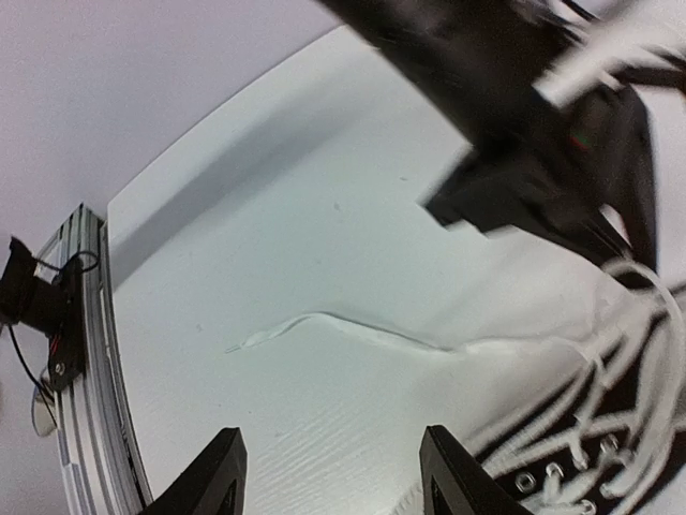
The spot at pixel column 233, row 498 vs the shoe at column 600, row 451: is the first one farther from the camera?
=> no
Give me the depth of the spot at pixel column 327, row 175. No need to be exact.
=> around 341mm
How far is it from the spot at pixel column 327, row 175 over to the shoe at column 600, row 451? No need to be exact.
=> around 303mm
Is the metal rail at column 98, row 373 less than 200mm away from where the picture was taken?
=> no
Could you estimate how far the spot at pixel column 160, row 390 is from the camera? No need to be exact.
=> around 294mm
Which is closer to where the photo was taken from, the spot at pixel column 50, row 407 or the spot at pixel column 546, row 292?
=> the spot at pixel column 546, row 292
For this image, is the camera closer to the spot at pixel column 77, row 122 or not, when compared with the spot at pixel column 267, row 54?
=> yes
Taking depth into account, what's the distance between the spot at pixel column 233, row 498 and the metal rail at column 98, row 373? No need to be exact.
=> around 342mm
